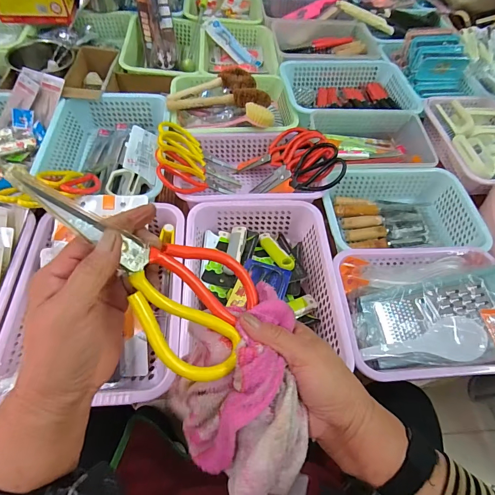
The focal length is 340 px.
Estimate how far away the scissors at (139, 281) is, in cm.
25.6
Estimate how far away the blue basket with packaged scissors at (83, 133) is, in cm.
76.7
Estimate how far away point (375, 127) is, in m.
0.76
